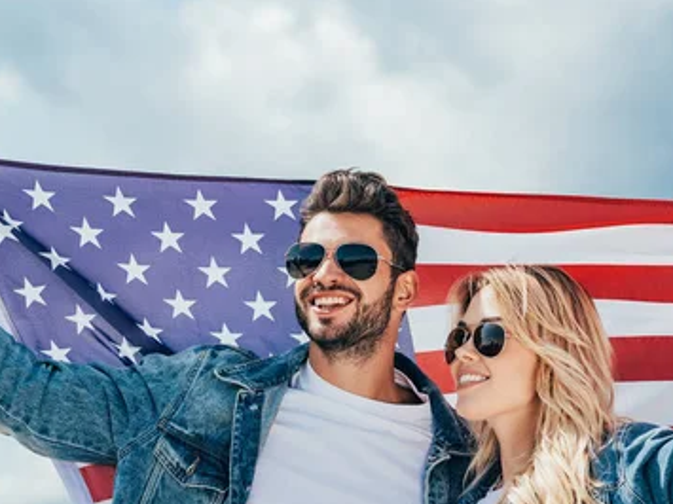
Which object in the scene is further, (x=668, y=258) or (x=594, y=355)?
(x=668, y=258)

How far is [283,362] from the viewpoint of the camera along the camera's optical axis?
686cm

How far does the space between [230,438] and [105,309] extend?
1.93m

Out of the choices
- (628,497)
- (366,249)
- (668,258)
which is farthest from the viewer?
(668,258)

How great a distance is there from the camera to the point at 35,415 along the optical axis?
21.1 feet

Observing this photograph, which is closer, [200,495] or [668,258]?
[200,495]

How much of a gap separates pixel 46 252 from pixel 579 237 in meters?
3.54

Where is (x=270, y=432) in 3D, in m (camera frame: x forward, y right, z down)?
(6.58, -0.34, 0.93)

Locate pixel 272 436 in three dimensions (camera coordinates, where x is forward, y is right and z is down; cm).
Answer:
(656, -33, 95)

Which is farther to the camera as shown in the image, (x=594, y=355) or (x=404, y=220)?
(x=404, y=220)

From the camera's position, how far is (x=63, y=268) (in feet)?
26.8

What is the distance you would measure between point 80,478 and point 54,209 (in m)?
1.73

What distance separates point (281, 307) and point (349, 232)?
1.36m

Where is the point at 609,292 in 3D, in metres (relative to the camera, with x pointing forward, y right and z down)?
(8.67, 1.85, 0.28)

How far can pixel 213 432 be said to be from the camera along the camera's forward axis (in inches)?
258

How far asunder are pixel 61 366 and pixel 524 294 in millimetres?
2408

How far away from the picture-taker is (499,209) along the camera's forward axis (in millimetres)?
8815

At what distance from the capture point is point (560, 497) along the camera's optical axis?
569 centimetres

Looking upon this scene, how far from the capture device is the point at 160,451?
652 centimetres

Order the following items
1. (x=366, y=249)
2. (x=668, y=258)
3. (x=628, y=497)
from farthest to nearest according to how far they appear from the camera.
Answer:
1. (x=668, y=258)
2. (x=366, y=249)
3. (x=628, y=497)

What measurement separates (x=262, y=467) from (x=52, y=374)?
1184mm

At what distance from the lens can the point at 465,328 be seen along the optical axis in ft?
21.3

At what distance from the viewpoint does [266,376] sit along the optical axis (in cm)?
674
